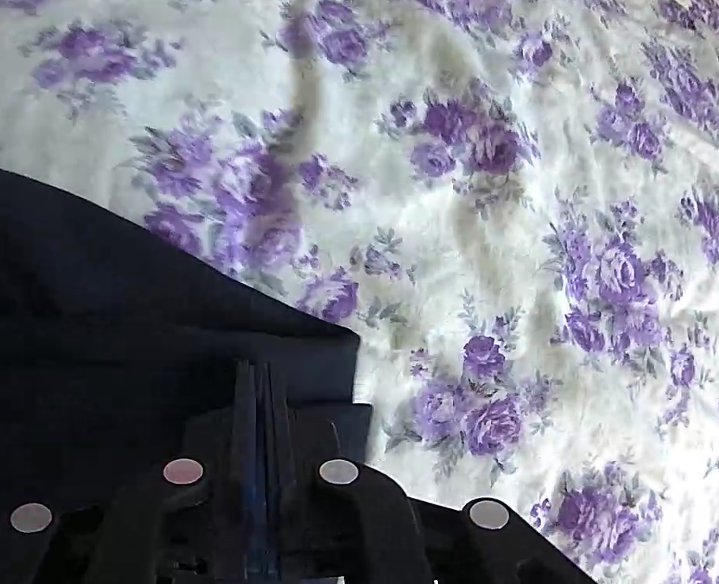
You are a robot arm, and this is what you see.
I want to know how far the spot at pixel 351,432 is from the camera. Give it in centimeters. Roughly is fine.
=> Measured from the camera, the spot at pixel 351,432 is 14 cm away.
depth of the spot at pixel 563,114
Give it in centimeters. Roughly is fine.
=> In this image, the depth of the spot at pixel 563,114 is roughly 20 cm.
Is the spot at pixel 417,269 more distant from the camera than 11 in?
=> No.
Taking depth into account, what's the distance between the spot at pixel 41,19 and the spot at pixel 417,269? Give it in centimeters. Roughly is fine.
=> The distance of the spot at pixel 41,19 from the spot at pixel 417,269 is about 20 cm.
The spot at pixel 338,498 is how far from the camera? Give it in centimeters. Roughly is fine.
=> From the viewpoint of this photo, the spot at pixel 338,498 is 8 cm away.
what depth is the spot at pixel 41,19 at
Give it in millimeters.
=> From the viewpoint of this photo, the spot at pixel 41,19 is 161 mm away.
